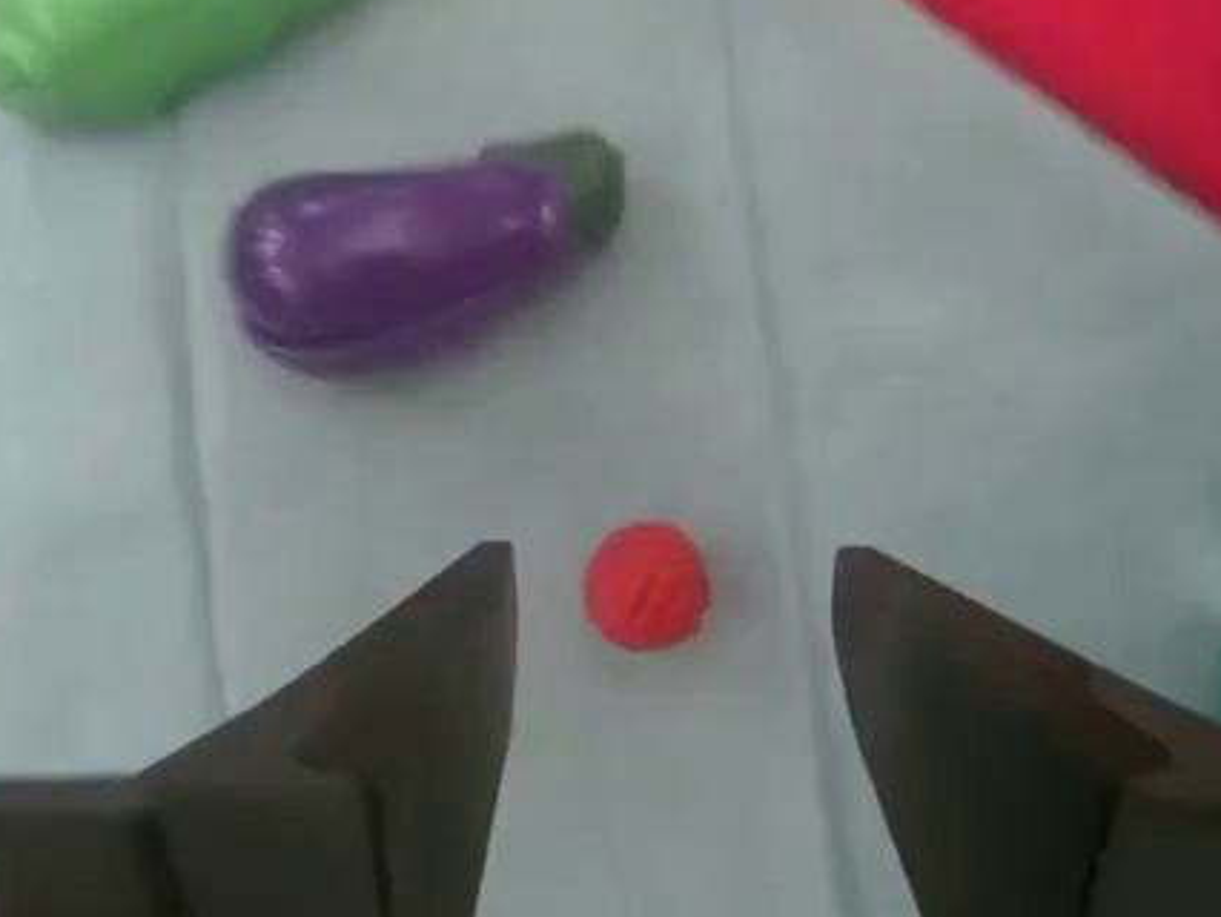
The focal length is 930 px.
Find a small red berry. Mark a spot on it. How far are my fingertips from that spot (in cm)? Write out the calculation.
Where the fingertips would meet: at (689, 601), depth ≈ 10.9 cm
Small red berry: at (646, 588), depth ≈ 16.0 cm
Forward = object depth − fingertip depth = 16.0 − 10.9 = 5.1 cm
Right of the fingertips ≈ -0.2 cm
Down from the fingertips ≈ 0.6 cm
Total distance = √(forward² + right² + down²) = √(5.1² + (-0.2)² + 0.6²) = 5.1 cm
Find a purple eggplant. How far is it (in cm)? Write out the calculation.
Location: (405, 250)
Edge pixels: (231, 289), (613, 228)
Apparent size = √((613 − 231)² + (289 − 228)²) = 387 px
Actual size ≈ 6.9 cm
Depth = focal length × actual size / apparent size = 930 × 6.9 / 387 = 16.6 cm
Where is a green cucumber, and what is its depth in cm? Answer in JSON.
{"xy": [159, 21], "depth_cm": 16.6}
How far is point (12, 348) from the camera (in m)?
0.184
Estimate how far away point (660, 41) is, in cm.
18.3
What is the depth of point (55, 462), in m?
0.181
